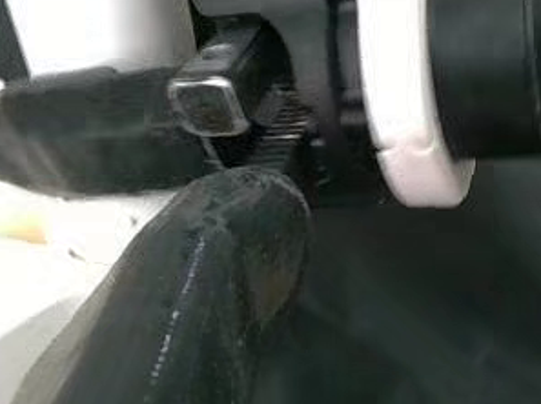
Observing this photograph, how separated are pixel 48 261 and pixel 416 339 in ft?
0.34

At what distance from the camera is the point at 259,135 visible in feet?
0.43

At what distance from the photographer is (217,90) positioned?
11.7cm

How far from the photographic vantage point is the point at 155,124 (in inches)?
5.37

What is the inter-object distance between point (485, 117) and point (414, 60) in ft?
0.05

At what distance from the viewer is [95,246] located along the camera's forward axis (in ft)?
0.59

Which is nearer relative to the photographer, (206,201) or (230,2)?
(206,201)

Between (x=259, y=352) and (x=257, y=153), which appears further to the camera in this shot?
(x=257, y=153)

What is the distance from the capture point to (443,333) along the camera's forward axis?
217 mm

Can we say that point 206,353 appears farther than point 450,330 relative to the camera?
No

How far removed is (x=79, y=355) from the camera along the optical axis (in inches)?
2.57

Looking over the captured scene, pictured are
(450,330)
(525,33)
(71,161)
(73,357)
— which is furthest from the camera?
(450,330)

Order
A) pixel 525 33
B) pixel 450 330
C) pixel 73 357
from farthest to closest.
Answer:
pixel 450 330 → pixel 525 33 → pixel 73 357

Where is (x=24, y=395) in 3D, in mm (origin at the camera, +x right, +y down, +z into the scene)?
(-20, 16, 67)

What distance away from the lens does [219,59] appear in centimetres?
12.2

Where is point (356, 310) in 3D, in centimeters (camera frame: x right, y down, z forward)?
(2.6, 3.3, 22.8)

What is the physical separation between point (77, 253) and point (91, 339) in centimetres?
12.4

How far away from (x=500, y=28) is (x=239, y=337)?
0.07m

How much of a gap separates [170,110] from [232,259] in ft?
0.21

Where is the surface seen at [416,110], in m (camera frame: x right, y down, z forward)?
(0.023, -0.015, 0.117)

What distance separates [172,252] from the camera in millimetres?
73

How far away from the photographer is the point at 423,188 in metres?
0.12
